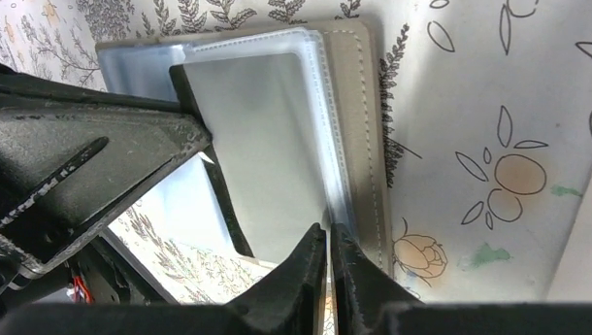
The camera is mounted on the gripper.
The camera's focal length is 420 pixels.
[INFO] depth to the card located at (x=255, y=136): 15.7 cm
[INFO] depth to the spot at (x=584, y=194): 9.4 cm
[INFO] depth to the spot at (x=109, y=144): 15.6 cm
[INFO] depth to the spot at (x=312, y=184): 14.9 cm
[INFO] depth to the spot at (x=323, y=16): 13.0 cm
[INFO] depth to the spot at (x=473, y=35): 10.1 cm
